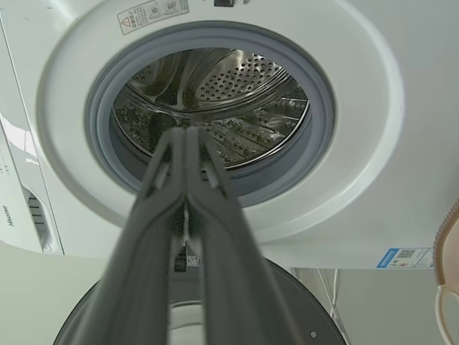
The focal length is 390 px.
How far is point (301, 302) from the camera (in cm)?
59.4
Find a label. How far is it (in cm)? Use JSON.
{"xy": [164, 7], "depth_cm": 42.3}
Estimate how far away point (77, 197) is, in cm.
61.4
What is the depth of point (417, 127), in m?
0.499
